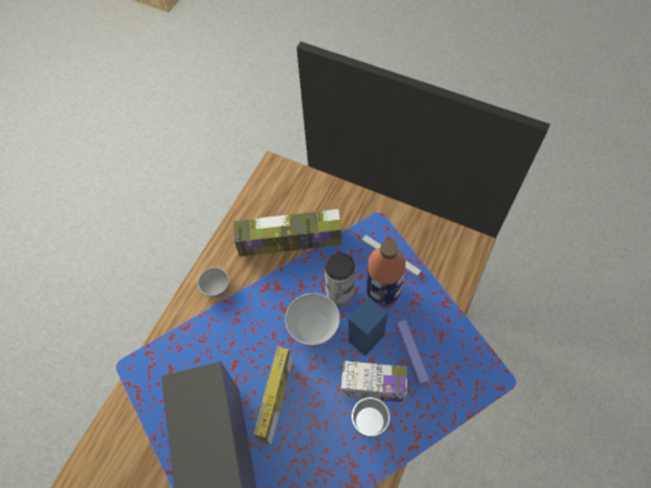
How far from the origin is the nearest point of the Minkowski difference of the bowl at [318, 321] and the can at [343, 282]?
0.006m.
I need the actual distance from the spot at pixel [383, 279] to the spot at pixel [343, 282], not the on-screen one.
0.071m.
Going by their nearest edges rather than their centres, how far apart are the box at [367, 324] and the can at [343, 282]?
0.047m.
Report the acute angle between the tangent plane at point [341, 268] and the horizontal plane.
0 degrees.
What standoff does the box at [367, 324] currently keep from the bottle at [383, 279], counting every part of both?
0.035m.
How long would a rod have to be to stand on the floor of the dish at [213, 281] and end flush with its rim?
0.020m.
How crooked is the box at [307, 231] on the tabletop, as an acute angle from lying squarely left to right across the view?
7 degrees.
